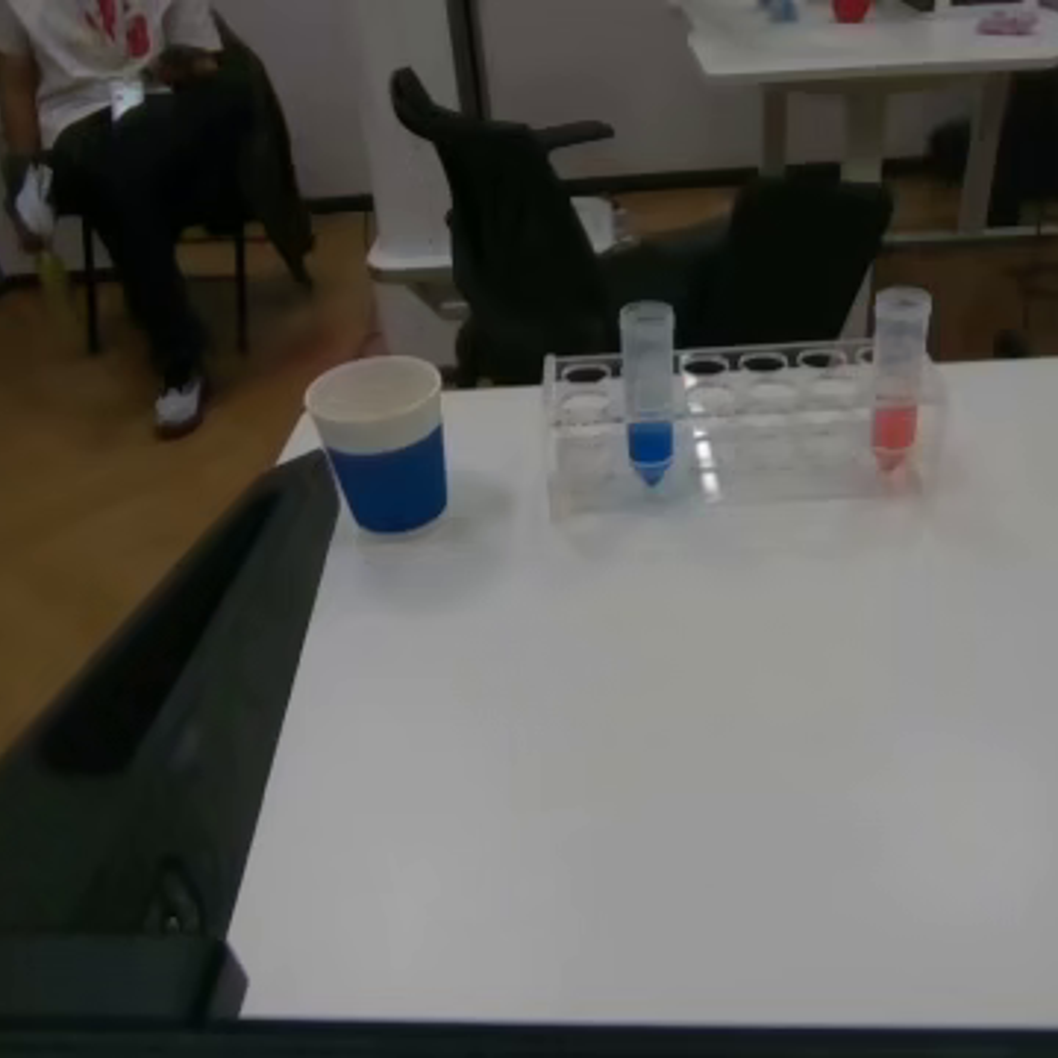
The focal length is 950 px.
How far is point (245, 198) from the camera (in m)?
2.46
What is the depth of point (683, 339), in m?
1.15
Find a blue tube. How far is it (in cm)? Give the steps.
Pixel: (648, 383)
Edge pixels: (643, 301), (661, 482)
Size in the image = √((661 − 643)² + (482 − 301)²) = 182 px
Actual size ≈ 10.9 cm
Depth = focal length × actual size / size in the image = 950 × 10.9 / 182 = 56.9 cm
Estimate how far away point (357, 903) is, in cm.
38.2
